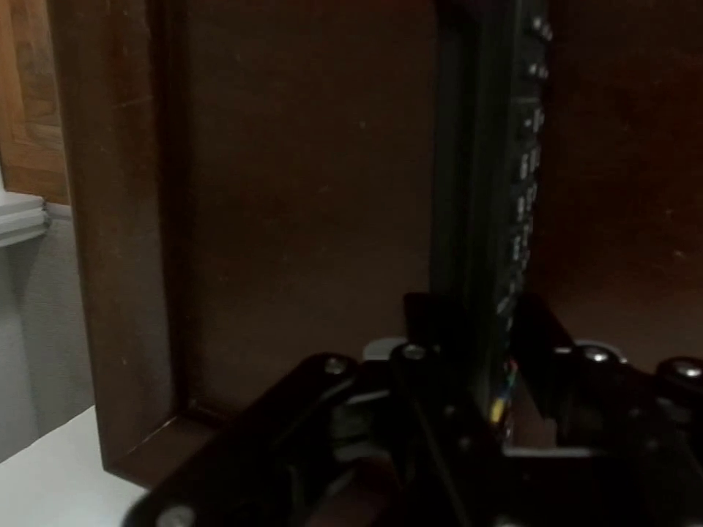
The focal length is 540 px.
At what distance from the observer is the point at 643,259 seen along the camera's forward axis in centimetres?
16.7

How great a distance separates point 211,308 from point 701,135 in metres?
0.203

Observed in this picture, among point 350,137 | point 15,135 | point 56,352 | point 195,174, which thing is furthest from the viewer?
point 56,352

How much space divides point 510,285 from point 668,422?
0.216 feet

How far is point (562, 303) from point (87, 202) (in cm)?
18.9

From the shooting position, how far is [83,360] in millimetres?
1440

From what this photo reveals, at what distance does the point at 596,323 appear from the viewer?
179mm

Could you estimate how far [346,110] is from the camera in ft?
0.645

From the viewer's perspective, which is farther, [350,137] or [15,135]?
[15,135]

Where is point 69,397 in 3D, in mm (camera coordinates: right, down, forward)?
(-774, 369, 1513)

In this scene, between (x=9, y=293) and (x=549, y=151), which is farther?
(x=9, y=293)

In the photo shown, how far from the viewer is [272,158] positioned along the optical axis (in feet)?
0.710

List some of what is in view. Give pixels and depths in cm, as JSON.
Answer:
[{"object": "black remote control", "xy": [486, 182], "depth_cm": 14.0}]

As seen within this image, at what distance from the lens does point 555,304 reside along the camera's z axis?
0.184m

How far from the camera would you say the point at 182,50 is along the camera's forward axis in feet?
0.722

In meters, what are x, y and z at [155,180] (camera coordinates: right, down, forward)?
(-0.082, -0.035, 0.230)

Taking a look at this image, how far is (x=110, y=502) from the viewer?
41.4 centimetres

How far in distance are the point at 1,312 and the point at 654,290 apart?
5.449ft
